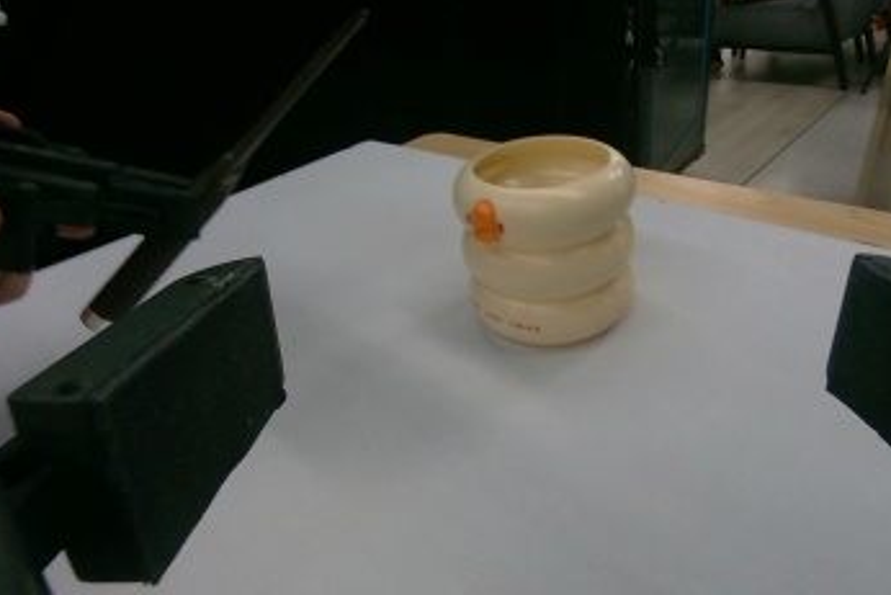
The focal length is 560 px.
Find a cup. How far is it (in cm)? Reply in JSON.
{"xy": [547, 238], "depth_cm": 28.8}
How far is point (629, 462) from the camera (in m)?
0.258
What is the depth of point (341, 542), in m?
0.240
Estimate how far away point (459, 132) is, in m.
1.653
